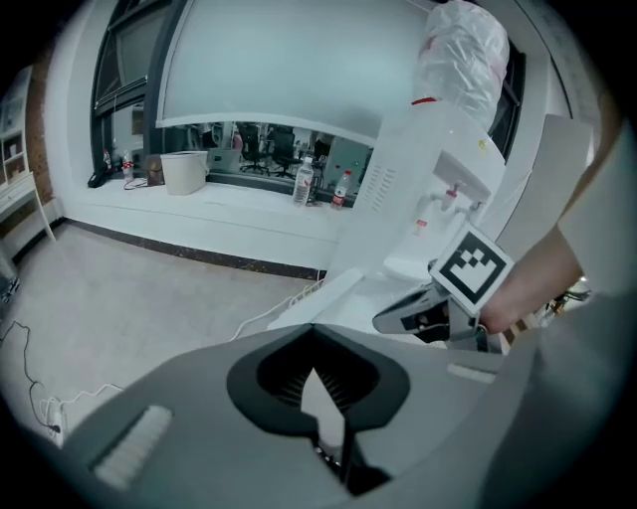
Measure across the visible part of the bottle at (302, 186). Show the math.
Real span: about 22.1 cm
Edge pixels: (298, 206), (308, 157)
Span in pixels = sqrt((308 - 298)^2 + (206 - 157)^2) = 50 px
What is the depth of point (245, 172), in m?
0.90
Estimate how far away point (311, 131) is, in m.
0.78
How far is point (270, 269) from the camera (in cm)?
81.2
